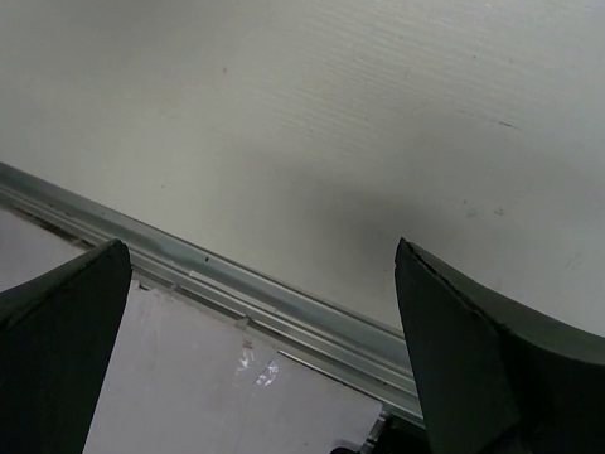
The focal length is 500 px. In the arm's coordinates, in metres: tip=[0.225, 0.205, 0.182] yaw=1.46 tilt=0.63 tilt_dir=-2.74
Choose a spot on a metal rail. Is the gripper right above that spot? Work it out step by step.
Metal rail: pixel (353, 349)
Going straight down, the gripper lands at: (367, 134)
Error right in the image ≈ 0.000 m
Error up in the image ≈ -0.163 m
Image right, in the arm's axes = (cos(yaw), sin(yaw)) = (cos(1.46), sin(1.46)) = (0.111, 0.994)
Image up, in the arm's axes = (-sin(yaw), cos(yaw)) = (-0.994, 0.111)
Move = error right * image right + error up * image up = 0.000 * (0.111, 0.994) + (-0.163) * (-0.994, 0.111) = (0.162, -0.018) m
Goal = tip + move = (0.225, 0.205) + (0.162, -0.018) = (0.387, 0.187) m
Distance to move = sqrt(0.162^2 + (-0.018)^2) = 0.163 m
Lined up (within 0.02 m)? 0.163 >= 0.02, so no
